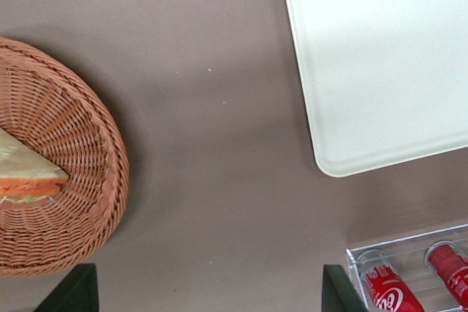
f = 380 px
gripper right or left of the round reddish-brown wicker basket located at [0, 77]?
right
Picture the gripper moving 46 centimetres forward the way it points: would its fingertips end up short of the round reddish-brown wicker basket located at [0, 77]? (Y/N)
N
